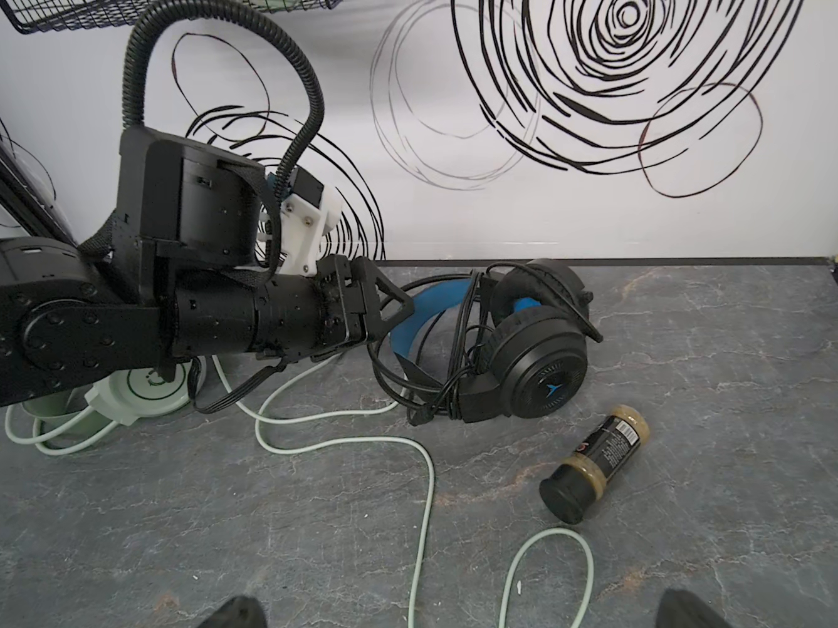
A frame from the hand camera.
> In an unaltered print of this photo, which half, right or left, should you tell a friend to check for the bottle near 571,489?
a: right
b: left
a
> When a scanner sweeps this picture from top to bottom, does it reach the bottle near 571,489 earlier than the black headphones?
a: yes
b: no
b
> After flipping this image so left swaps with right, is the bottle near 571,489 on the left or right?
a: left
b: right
a
